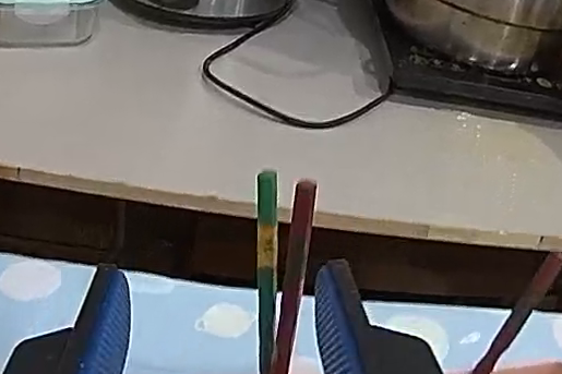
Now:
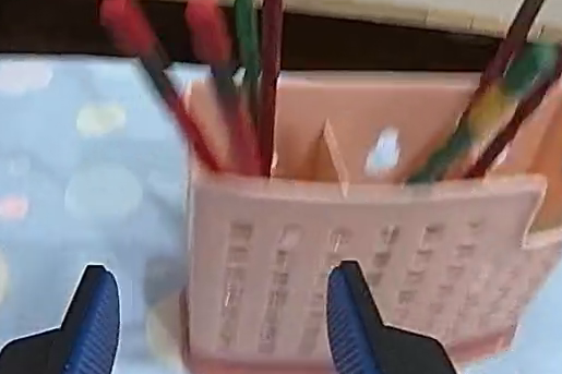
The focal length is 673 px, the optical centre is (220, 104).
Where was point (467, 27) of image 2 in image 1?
[467, 239]
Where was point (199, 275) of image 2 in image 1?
out of view
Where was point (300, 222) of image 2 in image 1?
out of view
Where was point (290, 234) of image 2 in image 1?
out of view
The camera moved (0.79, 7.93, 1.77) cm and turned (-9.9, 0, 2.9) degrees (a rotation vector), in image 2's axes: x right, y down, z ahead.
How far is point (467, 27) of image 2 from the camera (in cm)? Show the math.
Match in image 1: (467, 239)
Lens distortion: too large to triangulate
Depth: about 56.0 cm
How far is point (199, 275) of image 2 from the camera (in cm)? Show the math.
Match in image 1: out of view, so can't triangulate
Depth: about 27.1 cm
